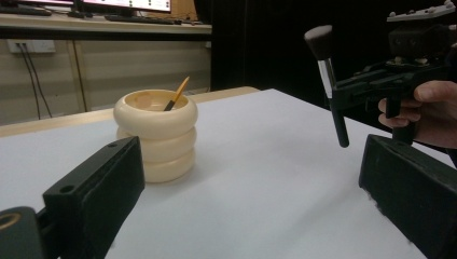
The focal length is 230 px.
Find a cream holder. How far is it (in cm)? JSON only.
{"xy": [164, 128], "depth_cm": 26.4}
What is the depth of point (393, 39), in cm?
27.7
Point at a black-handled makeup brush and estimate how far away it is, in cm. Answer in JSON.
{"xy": [318, 36], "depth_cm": 22.4}
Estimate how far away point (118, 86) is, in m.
1.518
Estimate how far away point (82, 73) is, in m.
1.340
